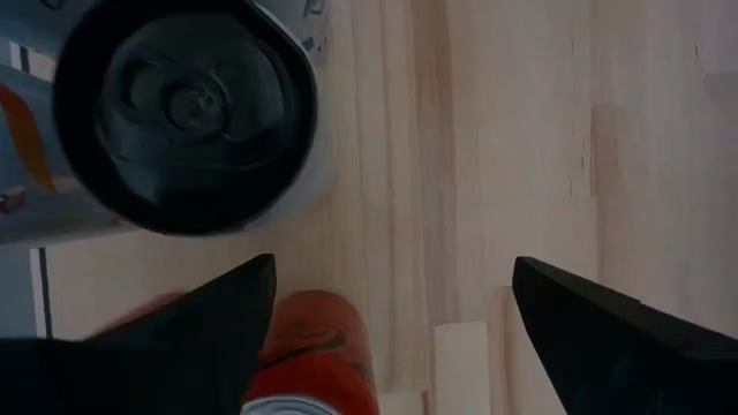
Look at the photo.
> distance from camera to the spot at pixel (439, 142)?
28.2 centimeters from the camera.
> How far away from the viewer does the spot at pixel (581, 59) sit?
Looks like 28.8 centimeters.
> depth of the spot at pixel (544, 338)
Approximately 9.6 centimeters.
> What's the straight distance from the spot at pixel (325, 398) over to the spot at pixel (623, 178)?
They're about 29.0 centimeters apart.
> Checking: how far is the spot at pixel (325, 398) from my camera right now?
11.8 centimeters or so.
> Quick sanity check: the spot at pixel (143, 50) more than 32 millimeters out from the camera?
Yes
